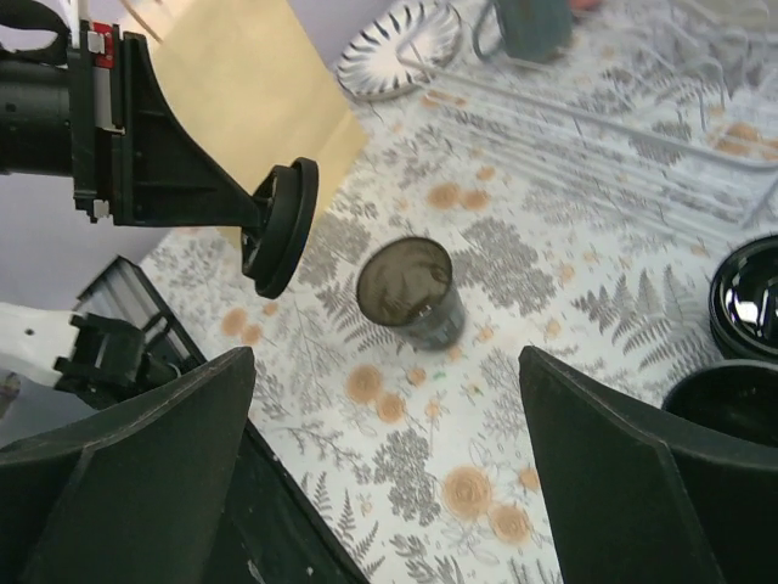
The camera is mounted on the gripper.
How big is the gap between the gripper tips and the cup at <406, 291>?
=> The distance from the fingertips to the cup at <406, 291> is 297 mm.
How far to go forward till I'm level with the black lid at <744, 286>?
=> The forward offset of the black lid at <744, 286> from the gripper's fingertips along the gripper's axis is 132 mm.
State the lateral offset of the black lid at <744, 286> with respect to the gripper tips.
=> The sideways correction needed to align the end effector with the black lid at <744, 286> is 242 mm to the right.
